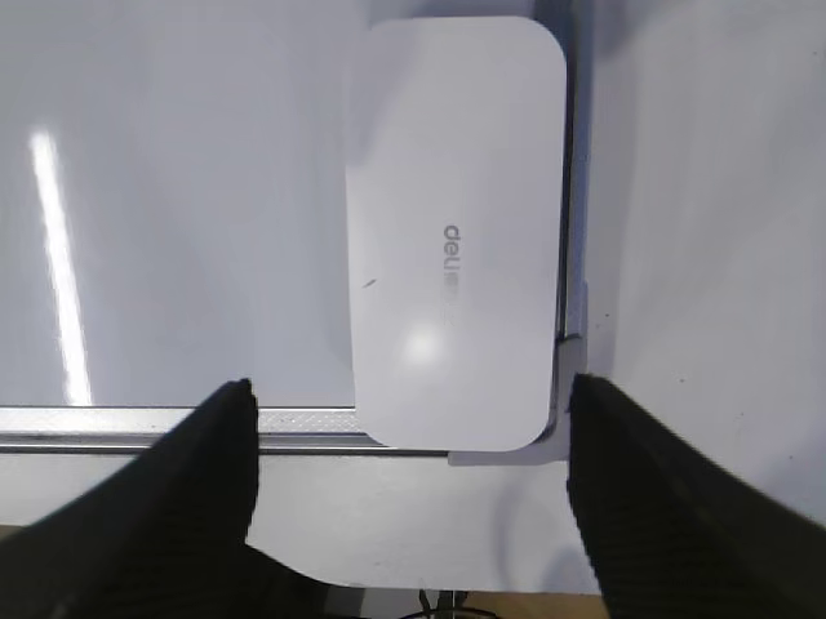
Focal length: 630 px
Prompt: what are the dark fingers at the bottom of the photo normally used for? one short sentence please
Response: they're used for grabbing and holding objects.

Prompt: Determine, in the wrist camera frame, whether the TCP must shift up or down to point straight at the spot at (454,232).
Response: up

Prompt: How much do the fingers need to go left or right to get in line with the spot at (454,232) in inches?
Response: 0.6 inches right

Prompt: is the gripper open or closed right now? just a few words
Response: open, fingers apart

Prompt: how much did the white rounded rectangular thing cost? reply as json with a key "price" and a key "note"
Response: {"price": null, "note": "can't tell the price from the photo"}

